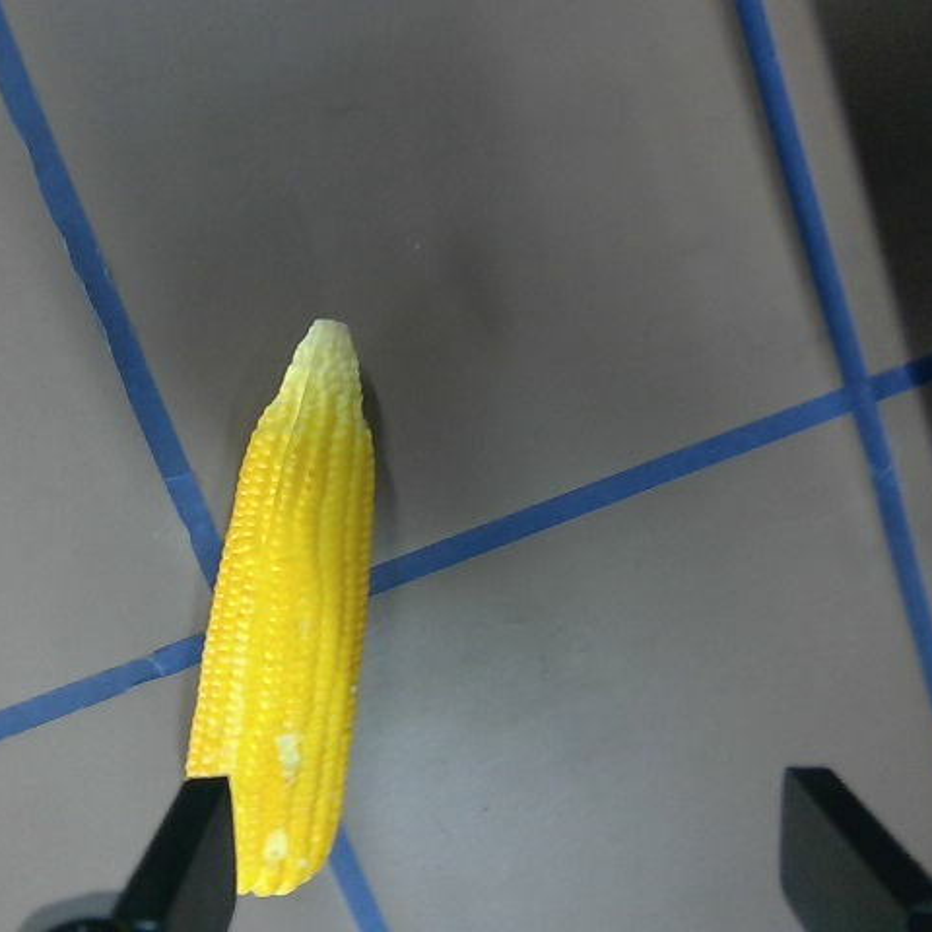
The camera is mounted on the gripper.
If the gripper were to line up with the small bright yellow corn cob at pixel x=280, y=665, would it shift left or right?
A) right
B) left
B)
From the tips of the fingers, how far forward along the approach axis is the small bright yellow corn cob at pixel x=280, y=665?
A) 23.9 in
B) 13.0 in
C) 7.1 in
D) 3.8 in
D)
